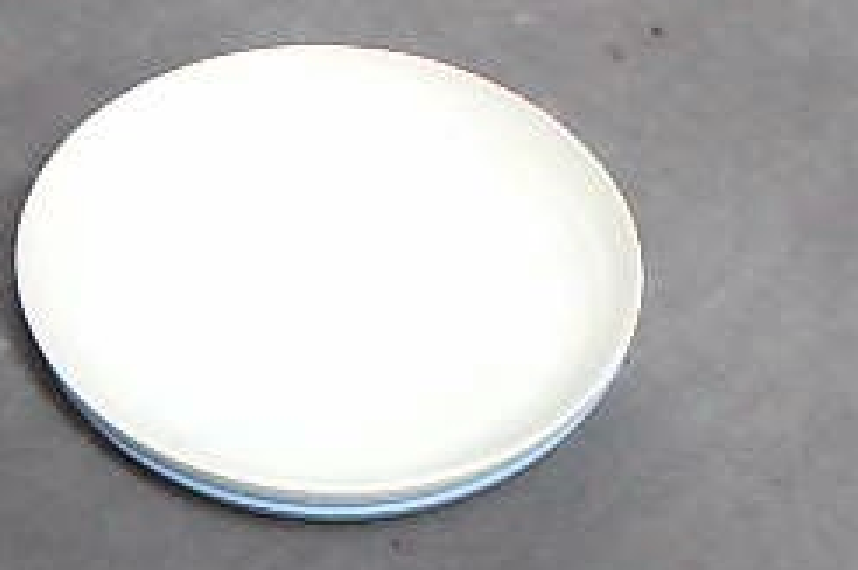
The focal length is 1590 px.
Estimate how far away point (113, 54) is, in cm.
61.0
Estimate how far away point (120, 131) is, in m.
0.557
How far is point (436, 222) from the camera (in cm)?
56.3
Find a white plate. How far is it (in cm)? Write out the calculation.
Pixel: (330, 281)
Opposite edges: (19, 281), (639, 281)
Apparent size = 639 - 19 = 620 px
True size ≈ 20.5 cm
Depth = focal length × true size / apparent size = 1590 × 20.5 / 620 = 52.6 cm
